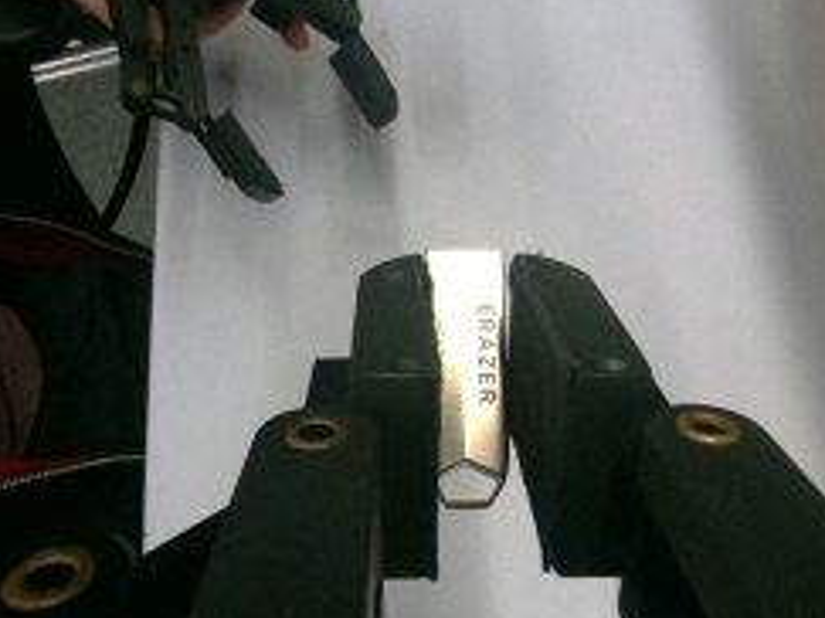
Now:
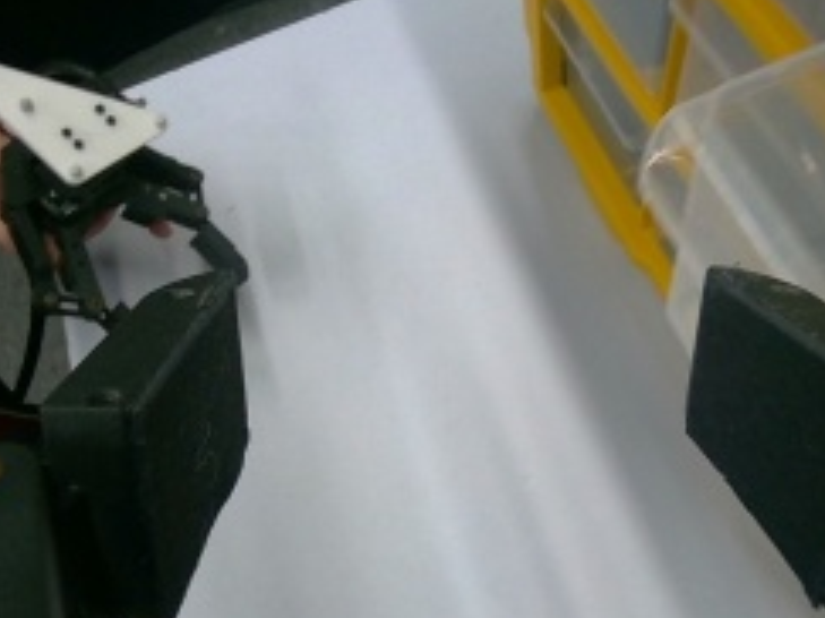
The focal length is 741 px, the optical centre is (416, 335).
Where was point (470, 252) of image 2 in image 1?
[687, 143]
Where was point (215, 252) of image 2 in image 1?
[360, 75]
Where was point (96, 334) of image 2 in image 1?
[198, 155]
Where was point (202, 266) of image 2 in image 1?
[339, 96]
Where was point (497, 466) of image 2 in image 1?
hidden
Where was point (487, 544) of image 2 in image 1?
hidden
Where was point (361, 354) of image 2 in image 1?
[518, 247]
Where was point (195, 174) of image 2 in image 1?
out of view
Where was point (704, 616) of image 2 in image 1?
out of view
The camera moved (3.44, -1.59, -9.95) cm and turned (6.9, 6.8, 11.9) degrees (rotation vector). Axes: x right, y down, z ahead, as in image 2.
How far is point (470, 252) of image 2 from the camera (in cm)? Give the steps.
In image 1: (687, 143)
Lens distortion: small
Corrected for the turn = (687, 143) rotated by (-6.9, -6.8, -11.9) degrees = (553, 200)
Parallax in x = 553 - 470 = 83 px
Pixels from centre = 553 - 416 = 137 px
Depth = (focal length · move right - pixels from centre · move ahead) / parallax = (741 · 3.44 - 137 · (-9.95)) / 83 = (2549.04 - (-1363.15)) / 83 = 3912.19 / 83 = 47.1 cm
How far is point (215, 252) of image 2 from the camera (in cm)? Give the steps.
In image 1: (360, 75)
Lens distortion: small
Corrected for the turn = (360, 75) rotated by (-6.9, -6.8, -11.9) degrees = (231, 193)
Parallax in y = 193 - 252 = -59 px
Pixels from centre = 193 - 335 = -142 px
Depth = (focal length · move down - pixels from centre · move ahead) / parallax = (741 · (-1.59) - (-142) · (-9.95)) / (-59) = (-1178.19 - 1412.9) / (-59) = -2591.09 / (-59) = 43.9 cm
